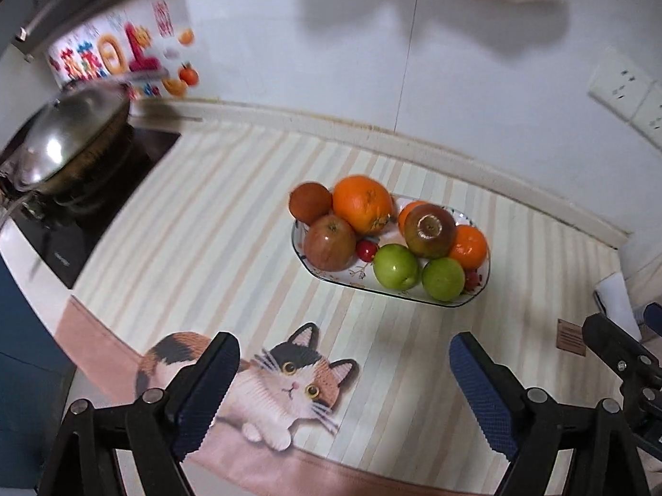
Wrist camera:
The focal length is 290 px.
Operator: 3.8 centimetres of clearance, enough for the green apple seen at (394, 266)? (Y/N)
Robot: N.
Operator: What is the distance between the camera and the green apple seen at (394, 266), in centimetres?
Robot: Roughly 33.2 centimetres.
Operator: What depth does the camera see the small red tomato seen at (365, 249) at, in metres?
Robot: Roughly 0.373 metres.
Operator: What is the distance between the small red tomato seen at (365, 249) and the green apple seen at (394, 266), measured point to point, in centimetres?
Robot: Roughly 5.5 centimetres.
